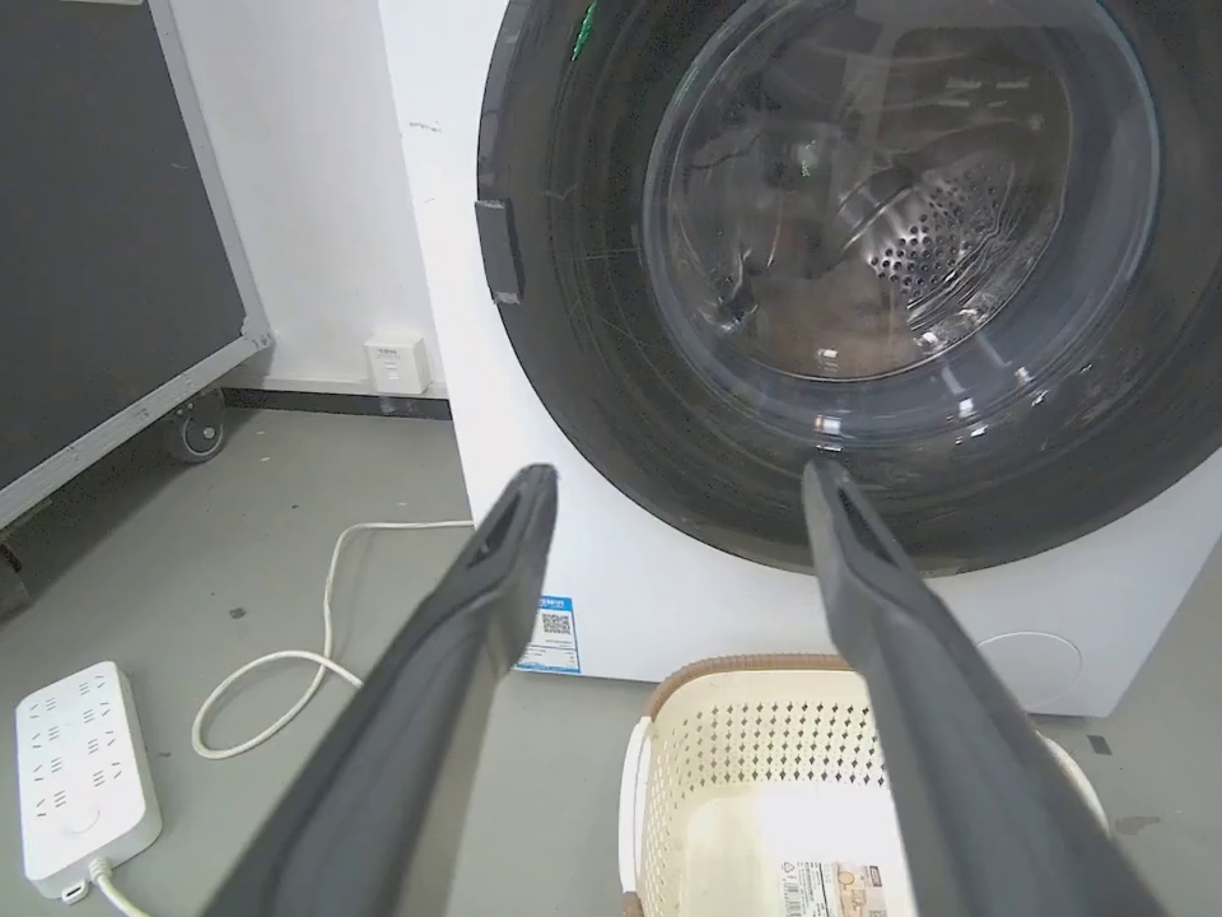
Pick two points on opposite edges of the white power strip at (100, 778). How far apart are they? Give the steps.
Physical span ≈ 11.4 cm
Edge pixels: (19, 798), (149, 767)
Apparent span = √((149 - 19)² + (798 - 767)²) = 134 px
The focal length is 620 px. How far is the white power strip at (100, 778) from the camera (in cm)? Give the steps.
Depth = focal length · physical span / apparent span = 620 · 11.4 / 134 = 52.7 cm
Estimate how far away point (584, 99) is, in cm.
34.4
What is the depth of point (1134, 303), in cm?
36.9
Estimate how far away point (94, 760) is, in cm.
55.4
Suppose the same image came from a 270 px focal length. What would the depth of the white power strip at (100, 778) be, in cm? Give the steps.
Depth = focal length · physical span / apparent span = 270 · 11.4 / 134 = 23.0 cm
